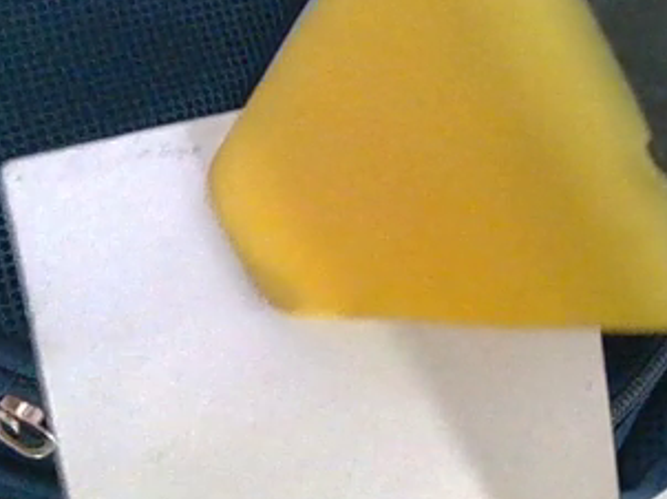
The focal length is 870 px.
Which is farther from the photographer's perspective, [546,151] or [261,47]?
[261,47]

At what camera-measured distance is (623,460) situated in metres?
0.204

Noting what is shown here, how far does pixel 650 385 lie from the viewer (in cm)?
20.1

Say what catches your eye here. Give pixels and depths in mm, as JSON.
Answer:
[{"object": "yellow wedge", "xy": [453, 149], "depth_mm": 57}]

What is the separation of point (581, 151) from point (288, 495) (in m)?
0.044

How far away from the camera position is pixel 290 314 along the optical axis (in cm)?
7.9

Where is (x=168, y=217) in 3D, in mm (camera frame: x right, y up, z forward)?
(-14, 3, 77)

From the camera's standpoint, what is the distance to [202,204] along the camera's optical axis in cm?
7.7

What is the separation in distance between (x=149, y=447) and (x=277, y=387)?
13 millimetres

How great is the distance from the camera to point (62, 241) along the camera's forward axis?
0.251 ft

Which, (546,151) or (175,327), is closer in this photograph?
(546,151)

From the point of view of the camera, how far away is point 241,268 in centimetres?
7.8

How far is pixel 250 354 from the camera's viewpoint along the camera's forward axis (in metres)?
0.078

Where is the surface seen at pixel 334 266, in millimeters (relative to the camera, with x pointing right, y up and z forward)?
(0, -1, 69)

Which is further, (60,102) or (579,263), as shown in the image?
(60,102)

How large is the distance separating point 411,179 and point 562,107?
0.041 ft

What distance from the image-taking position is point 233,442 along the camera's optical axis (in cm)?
7.9
